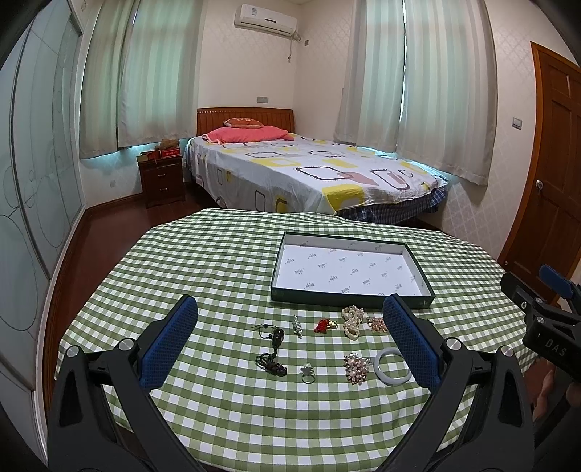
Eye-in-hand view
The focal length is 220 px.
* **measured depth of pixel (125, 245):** 135.2 centimeters
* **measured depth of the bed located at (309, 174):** 96.2 centimeters
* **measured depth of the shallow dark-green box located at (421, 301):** 37.9 centimeters
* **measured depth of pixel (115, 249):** 129.3 centimeters
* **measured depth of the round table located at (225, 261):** 49.8 centimeters
